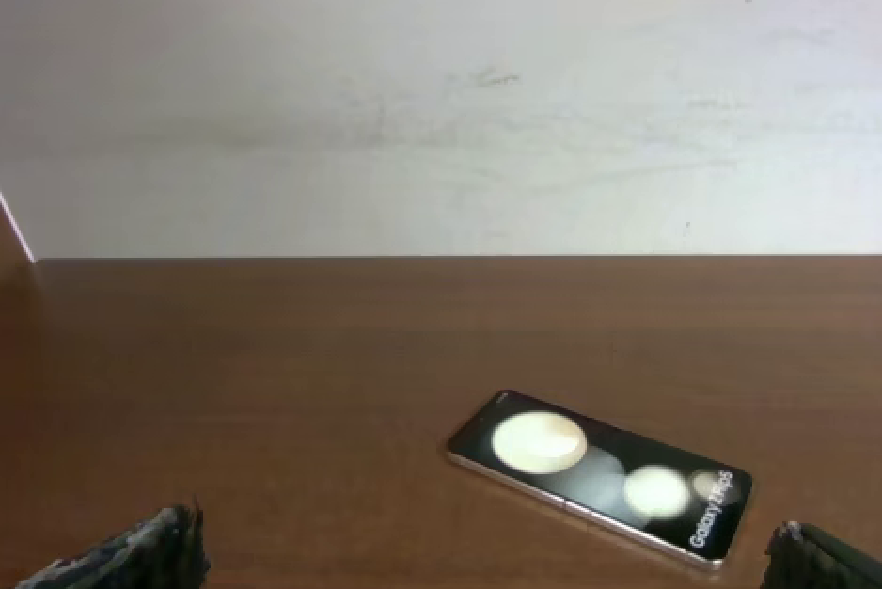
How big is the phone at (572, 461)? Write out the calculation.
True size ≈ 17.1 cm
Opposite edges: (466, 422), (737, 523)
Size in the image = √((737 − 466)² + (523 − 422)²) = 289 px
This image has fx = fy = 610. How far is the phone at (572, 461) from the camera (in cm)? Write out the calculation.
Distance from the camera = focal length × true size ÷ size in the image = 610 × 17.1 ÷ 289 = 36.1 cm
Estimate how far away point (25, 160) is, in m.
0.616
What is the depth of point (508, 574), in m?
0.296
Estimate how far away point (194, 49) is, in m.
0.553
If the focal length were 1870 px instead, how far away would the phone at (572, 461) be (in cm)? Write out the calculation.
Distance from the camera = focal length × true size ÷ size in the image = 1870 × 17.1 ÷ 289 = 110.6 cm
